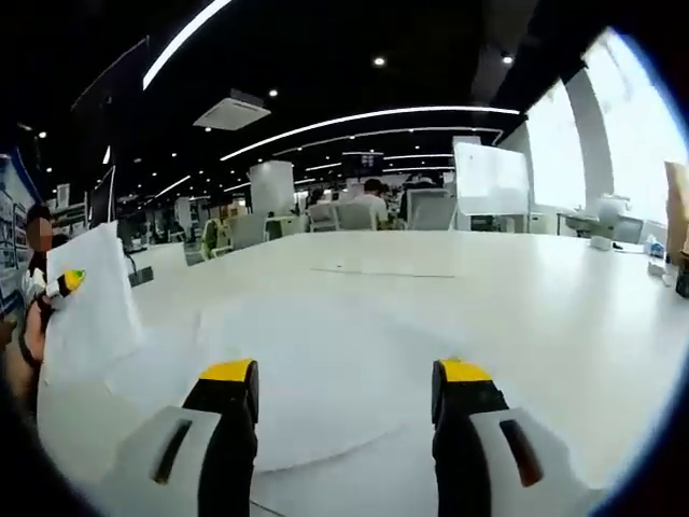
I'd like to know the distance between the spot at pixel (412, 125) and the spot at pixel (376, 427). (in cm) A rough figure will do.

Straight-line distance, the spot at pixel (412, 125) to the spot at pixel (376, 427): 575 centimetres.

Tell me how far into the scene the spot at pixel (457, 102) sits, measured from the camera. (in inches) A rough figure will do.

Along the camera's viewing axis, the spot at pixel (457, 102) is 119 inches out.

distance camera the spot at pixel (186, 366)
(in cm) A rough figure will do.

The z-distance from the camera to the spot at pixel (186, 366) is 17 centimetres.

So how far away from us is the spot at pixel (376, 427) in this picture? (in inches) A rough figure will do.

From where the picture was taken, the spot at pixel (376, 427) is about 4 inches away.

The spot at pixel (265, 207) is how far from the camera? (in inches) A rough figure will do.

The spot at pixel (265, 207) is at a depth of 232 inches.

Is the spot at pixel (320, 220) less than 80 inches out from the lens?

no

